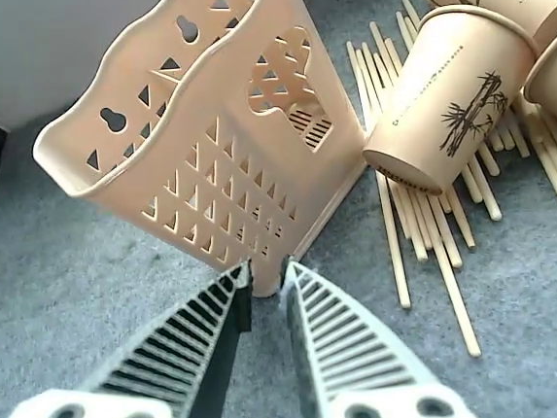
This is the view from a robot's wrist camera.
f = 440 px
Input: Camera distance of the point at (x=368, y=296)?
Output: Depth: 0.271 meters.
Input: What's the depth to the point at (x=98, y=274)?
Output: Roughly 0.387 meters from the viewpoint.
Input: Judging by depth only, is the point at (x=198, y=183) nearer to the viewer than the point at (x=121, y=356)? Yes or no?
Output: No.
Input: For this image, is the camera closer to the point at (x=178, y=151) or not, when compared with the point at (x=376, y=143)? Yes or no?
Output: Yes.
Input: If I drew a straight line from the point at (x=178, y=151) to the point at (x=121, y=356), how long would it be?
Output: My estimate is 0.123 meters.
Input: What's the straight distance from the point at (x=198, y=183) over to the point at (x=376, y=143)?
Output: 0.104 meters or so.
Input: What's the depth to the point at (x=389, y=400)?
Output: It's roughly 0.076 meters from the lens.
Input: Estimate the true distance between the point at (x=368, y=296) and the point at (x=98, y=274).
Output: Roughly 0.244 meters in a straight line.
